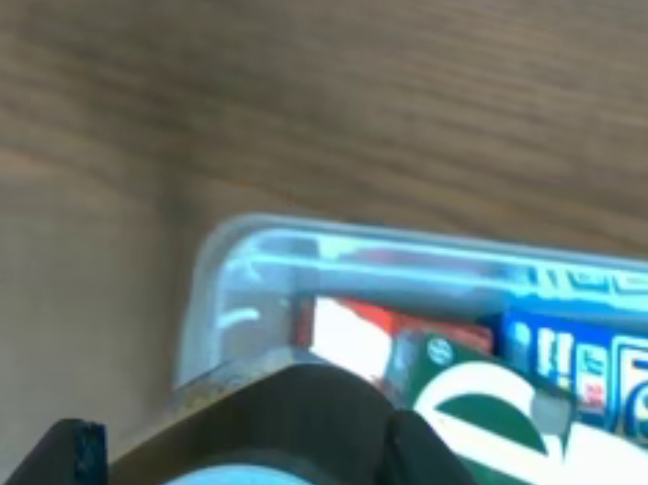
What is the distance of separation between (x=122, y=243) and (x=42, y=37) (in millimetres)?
94

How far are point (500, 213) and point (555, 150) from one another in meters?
0.044

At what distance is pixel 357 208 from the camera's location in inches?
15.34

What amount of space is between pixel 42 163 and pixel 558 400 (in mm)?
213

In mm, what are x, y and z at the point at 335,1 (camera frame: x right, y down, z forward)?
(4, -111, 406)

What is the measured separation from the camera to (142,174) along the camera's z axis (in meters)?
0.362

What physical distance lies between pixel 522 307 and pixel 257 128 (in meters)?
0.129

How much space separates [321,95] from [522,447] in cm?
16.7

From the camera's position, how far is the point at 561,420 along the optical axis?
1.082ft

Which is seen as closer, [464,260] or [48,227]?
[464,260]

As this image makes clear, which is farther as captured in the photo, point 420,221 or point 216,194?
point 420,221

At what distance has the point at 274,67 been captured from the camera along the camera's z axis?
390 mm

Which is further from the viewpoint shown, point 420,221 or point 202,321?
point 420,221

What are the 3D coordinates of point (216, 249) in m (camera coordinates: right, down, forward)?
(-0.032, 0.002, 0.266)

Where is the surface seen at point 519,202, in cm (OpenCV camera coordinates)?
(8.6, -1.9, 41.5)

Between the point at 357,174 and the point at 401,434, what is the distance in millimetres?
305

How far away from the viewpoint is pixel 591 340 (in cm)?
37.2

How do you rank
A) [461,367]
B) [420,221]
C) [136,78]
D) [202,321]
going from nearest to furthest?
[202,321] → [461,367] → [136,78] → [420,221]

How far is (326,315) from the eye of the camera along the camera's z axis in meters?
0.336

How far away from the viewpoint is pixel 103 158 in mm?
358

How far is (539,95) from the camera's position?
43.0cm

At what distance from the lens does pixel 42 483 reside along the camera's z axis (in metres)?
0.078

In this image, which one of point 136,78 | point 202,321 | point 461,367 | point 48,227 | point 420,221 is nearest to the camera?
point 202,321
